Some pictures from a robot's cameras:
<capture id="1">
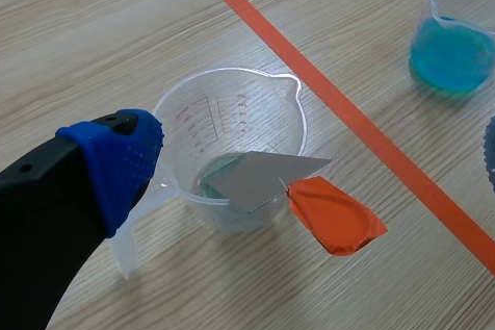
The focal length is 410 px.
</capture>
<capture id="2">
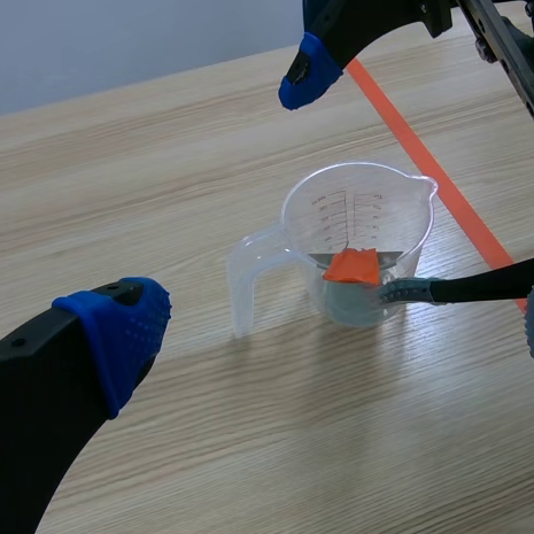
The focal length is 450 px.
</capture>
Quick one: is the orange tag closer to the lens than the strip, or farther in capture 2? Closer
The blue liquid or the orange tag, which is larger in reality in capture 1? The blue liquid
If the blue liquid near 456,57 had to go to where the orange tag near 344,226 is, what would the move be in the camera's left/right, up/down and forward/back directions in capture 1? Left 4.7 inches, down 3.2 inches, back 8.1 inches
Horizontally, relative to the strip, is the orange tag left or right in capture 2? Left
